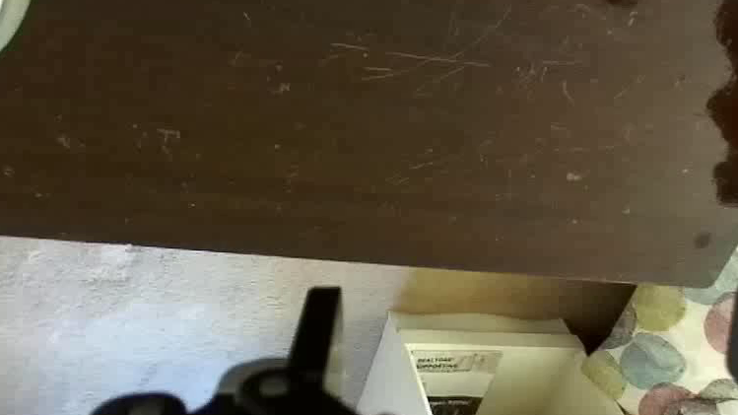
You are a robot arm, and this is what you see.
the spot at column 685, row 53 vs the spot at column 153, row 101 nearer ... the spot at column 153, row 101
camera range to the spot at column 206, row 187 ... 43.7 cm
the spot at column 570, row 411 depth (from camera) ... 182.7 cm
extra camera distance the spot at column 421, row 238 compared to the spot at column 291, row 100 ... 8.0 cm
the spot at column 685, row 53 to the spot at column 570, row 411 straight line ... 153.4 cm
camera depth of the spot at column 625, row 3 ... 43.2 cm
